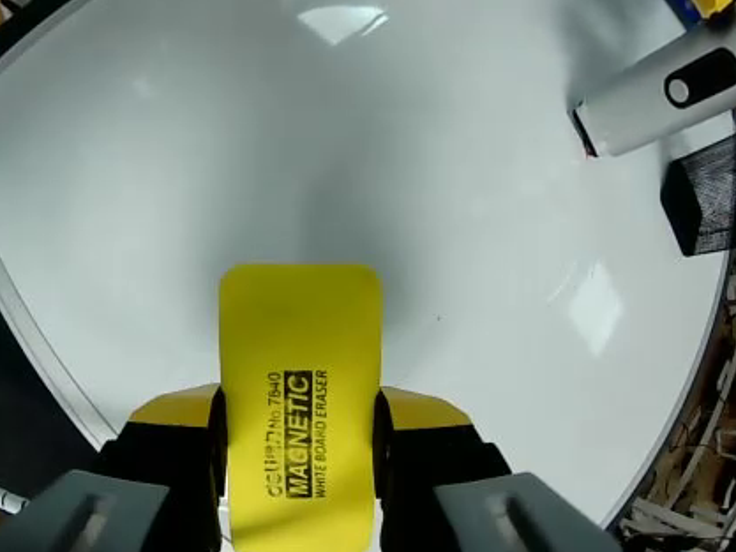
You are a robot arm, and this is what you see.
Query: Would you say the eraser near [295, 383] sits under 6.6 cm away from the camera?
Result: Nope
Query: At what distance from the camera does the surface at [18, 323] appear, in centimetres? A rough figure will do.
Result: 13
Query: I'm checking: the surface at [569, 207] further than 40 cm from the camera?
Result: Nope
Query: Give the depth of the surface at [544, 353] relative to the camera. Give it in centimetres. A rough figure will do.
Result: 20
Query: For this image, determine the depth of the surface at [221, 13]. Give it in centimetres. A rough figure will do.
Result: 17
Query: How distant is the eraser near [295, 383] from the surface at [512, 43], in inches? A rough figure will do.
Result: 10
